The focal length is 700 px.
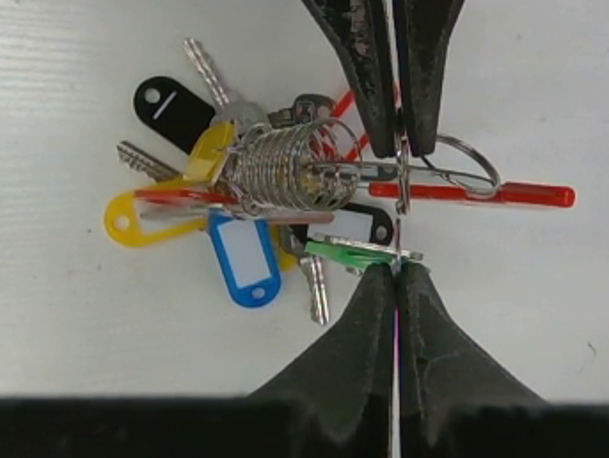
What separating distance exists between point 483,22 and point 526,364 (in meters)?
0.172

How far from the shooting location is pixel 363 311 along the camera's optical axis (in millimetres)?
111

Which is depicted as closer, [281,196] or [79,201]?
[281,196]

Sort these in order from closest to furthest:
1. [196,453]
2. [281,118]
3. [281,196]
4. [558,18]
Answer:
1. [196,453]
2. [281,196]
3. [281,118]
4. [558,18]

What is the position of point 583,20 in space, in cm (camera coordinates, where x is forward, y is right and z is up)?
(34.6, 14.7, 11.1)

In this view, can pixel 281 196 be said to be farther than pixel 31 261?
No

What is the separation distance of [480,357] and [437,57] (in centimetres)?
5.3

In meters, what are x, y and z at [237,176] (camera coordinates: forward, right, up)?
(0.239, -0.022, 0.018)

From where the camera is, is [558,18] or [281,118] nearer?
[281,118]

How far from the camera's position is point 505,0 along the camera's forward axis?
33.2cm

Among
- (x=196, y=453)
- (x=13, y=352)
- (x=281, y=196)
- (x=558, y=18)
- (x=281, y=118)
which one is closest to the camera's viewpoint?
(x=196, y=453)

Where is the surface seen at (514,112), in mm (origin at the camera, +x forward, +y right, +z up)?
(335, 105, 58)

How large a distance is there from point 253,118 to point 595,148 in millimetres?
184

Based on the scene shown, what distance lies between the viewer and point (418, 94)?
12.6cm

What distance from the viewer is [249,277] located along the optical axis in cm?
29.3

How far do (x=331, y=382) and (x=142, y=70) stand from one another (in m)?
0.228

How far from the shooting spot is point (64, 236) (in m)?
0.280

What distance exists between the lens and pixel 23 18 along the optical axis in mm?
273

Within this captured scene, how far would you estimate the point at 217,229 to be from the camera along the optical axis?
286 mm

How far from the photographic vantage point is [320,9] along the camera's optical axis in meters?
0.108

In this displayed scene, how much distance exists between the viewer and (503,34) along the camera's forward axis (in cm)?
33.2

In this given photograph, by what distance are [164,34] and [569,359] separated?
0.249 metres

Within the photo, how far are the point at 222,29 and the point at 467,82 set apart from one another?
0.388ft
